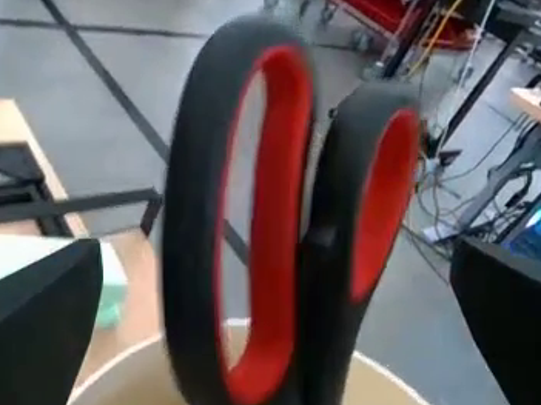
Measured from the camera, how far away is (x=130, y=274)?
28.9cm

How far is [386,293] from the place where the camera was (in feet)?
6.444

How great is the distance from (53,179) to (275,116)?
1.594 ft

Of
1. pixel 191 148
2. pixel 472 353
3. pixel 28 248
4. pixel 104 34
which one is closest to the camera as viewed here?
pixel 191 148

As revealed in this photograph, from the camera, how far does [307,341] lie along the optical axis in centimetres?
8.9

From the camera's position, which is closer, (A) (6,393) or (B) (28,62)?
(A) (6,393)

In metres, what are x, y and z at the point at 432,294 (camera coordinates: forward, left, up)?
(2.075, -0.644, -0.368)

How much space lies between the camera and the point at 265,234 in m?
0.083

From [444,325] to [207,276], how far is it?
204.8 cm

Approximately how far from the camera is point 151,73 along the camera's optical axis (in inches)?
99.97

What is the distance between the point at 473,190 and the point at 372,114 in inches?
119.23

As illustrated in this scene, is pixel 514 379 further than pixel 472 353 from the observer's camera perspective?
No

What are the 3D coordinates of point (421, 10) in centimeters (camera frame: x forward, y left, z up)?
(284.7, -85.4, 109.7)

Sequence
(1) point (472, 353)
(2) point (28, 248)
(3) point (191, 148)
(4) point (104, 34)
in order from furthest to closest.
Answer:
1. (4) point (104, 34)
2. (1) point (472, 353)
3. (2) point (28, 248)
4. (3) point (191, 148)

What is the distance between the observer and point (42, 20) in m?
2.529

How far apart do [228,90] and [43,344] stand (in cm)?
5.0

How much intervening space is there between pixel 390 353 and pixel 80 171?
4.087ft

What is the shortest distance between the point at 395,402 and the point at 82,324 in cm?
11.5

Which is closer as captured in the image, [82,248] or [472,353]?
[82,248]

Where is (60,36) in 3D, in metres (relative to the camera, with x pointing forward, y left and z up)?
(2.471, 1.086, 0.862)

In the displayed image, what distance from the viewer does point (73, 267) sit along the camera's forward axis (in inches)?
3.47

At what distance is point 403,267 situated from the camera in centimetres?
214.1

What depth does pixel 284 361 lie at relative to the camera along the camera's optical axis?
3.39 inches
